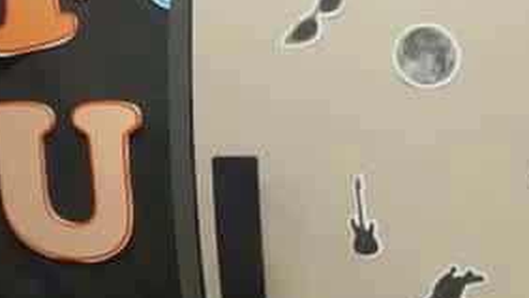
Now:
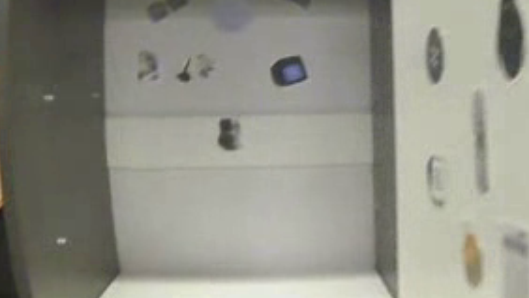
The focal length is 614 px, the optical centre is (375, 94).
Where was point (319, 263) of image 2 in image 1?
out of view
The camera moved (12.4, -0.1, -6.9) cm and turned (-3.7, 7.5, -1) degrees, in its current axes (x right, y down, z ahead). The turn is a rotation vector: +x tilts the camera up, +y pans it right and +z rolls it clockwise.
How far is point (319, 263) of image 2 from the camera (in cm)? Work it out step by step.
In image 1: out of view, so can't triangulate
Estimated depth: about 77.9 cm
